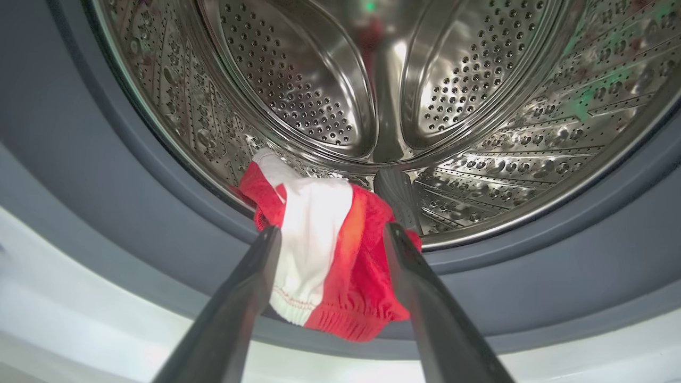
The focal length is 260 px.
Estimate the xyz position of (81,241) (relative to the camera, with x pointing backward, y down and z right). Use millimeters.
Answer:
(-96, 21, -100)

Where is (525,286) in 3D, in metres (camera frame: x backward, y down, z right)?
(-0.160, 0.063, 0.117)

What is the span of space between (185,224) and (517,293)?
207 millimetres

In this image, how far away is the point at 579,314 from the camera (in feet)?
0.431

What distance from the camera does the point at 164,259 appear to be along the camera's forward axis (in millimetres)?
126

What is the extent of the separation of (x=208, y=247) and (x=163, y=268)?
0.032 m

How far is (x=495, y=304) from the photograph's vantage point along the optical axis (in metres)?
0.163

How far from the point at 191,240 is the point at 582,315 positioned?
216mm

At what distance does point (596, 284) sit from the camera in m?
0.133

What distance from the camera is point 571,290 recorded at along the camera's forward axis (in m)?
0.141

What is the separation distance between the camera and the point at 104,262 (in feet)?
0.332

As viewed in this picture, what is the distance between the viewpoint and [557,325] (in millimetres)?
136

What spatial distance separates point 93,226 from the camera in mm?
101
